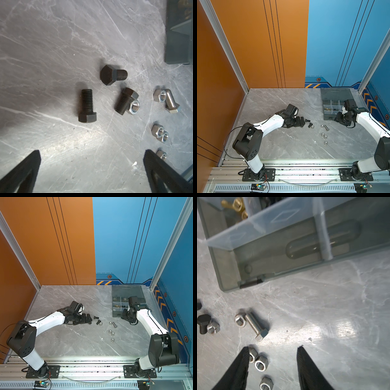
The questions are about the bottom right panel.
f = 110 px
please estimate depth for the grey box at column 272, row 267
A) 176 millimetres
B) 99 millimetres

A

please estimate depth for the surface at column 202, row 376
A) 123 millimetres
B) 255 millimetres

B

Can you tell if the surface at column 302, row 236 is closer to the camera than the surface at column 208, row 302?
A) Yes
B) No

A

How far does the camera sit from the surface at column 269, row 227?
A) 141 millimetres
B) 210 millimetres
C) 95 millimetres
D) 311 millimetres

A

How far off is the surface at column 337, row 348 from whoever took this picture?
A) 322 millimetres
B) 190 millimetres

B

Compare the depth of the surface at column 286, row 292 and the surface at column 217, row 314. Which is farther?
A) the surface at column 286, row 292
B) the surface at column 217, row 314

B

